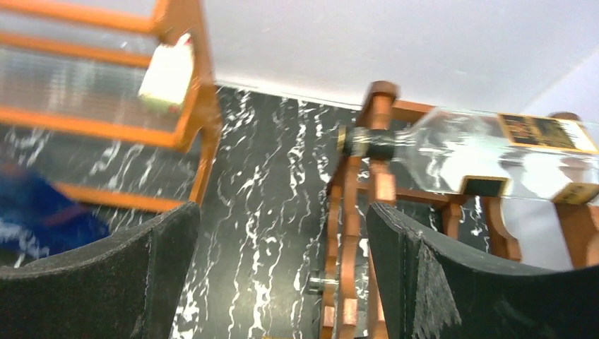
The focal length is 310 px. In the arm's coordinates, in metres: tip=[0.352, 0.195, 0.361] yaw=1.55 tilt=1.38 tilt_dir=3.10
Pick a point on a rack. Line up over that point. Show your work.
Rack: pixel (169, 132)
Where the gripper would land: (265, 299)
Error right in the image ~ -0.135 m
Error up in the image ~ 0.179 m
Image right, in the arm's axes = (cos(yaw), sin(yaw)) = (cos(1.55), sin(1.55)) = (0.021, 1.000)
Image up, in the arm's axes = (-sin(yaw), cos(yaw)) = (-1.000, 0.021)
Move = error right * image right + error up * image up = -0.135 * (0.021, 1.000) + 0.179 * (-1.000, 0.021) = (-0.182, -0.131) m
Target = tip + move = (0.352, 0.195) + (-0.182, -0.131) = (0.170, 0.064) m
Length of the move = sqrt((-0.182)**2 + (-0.131)**2) = 0.224 m
Lined up to begin with (within 0.02 m)? 0.224 >= 0.02, so no
